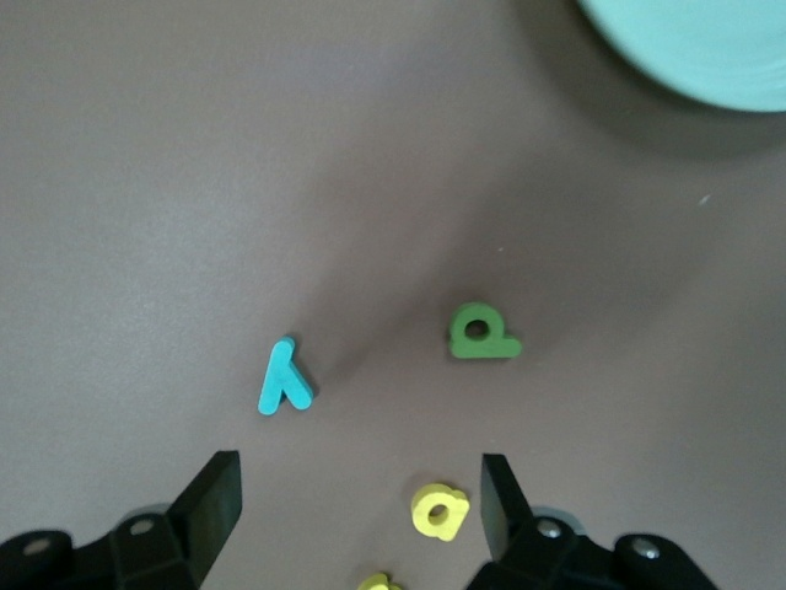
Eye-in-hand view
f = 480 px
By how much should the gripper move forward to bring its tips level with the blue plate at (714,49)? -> Approx. 5.3 cm
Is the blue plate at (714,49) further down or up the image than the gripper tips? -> Up
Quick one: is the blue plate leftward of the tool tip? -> No
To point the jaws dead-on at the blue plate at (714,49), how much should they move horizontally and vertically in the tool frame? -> Right 14.6 cm; up 15.9 cm
